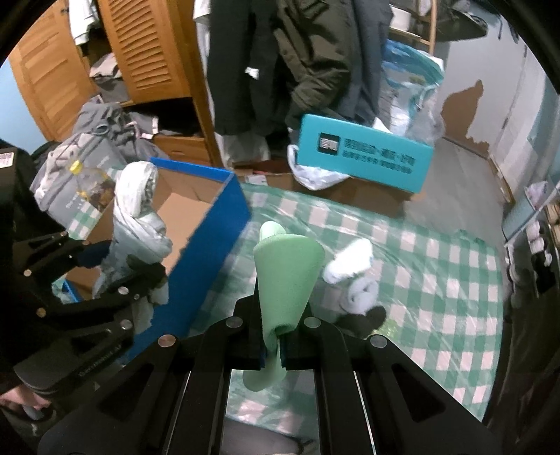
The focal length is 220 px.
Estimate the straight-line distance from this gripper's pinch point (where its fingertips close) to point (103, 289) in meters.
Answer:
0.140

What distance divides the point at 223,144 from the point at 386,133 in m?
0.570

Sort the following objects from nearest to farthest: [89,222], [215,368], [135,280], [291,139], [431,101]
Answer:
1. [215,368]
2. [135,280]
3. [431,101]
4. [89,222]
5. [291,139]

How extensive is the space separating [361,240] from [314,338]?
283mm

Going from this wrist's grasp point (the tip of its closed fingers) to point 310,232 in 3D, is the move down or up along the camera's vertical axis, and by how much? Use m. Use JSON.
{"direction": "up", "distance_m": 0.026}

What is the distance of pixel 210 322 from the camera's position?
0.971 feet

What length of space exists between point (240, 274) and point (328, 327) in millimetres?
272

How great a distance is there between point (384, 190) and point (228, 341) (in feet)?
1.894

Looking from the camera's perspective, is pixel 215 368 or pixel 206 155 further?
pixel 206 155

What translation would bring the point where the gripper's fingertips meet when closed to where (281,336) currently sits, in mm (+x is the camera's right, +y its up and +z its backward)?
(3, -8, 50)

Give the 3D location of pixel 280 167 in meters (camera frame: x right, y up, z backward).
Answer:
(0.037, 0.229, -0.822)

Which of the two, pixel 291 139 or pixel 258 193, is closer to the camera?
pixel 258 193

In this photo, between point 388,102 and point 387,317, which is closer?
point 387,317

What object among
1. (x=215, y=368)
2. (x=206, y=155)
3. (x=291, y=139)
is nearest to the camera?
(x=215, y=368)

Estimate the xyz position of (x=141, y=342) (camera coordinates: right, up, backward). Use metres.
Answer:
(-0.153, -0.138, -0.195)

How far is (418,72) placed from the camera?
0.315m

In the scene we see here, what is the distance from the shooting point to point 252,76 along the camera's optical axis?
0.489 metres

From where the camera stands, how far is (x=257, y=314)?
9.0 cm

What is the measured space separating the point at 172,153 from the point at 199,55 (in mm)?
521

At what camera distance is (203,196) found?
1.329ft

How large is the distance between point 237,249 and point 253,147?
60.6 cm

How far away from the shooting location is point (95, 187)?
33.8 centimetres

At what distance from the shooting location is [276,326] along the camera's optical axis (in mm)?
78

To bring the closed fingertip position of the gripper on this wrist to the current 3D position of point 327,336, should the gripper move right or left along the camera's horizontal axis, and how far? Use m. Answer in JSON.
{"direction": "right", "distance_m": 0.020}

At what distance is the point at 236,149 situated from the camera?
0.805 meters

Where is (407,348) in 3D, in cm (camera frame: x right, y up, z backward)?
(22.0, -19.7, -25.7)

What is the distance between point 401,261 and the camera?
331mm
